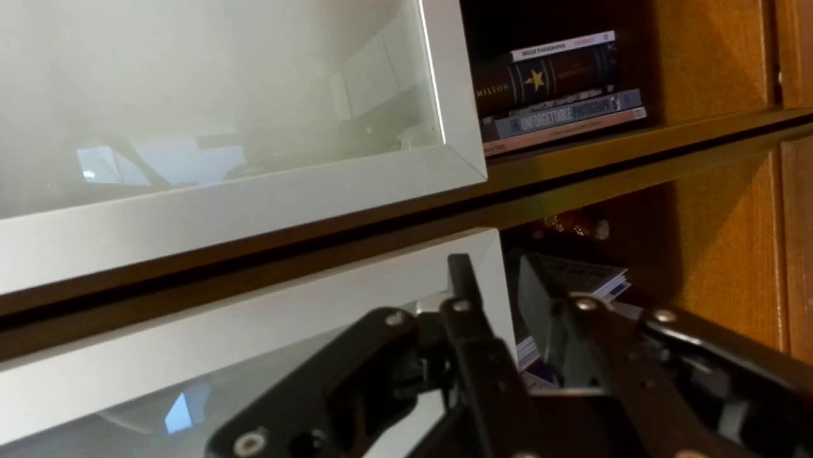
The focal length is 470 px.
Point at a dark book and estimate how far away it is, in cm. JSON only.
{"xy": [515, 84], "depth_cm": 46.6}
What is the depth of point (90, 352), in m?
0.161
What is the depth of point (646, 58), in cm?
50.6
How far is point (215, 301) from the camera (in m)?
0.195
